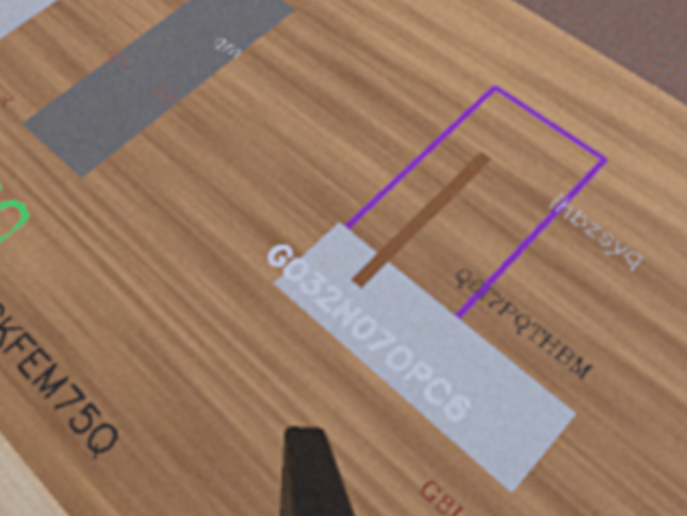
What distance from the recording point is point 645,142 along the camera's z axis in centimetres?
25.7

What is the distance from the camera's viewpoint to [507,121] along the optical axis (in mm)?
258

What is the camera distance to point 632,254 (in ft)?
0.79

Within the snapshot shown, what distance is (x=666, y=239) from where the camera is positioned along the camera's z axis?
0.798 feet

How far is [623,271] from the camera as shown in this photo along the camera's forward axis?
238mm

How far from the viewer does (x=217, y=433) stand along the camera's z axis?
0.696ft

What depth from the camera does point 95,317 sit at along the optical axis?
0.22 m

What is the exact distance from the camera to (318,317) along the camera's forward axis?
227 millimetres

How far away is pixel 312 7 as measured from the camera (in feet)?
0.90
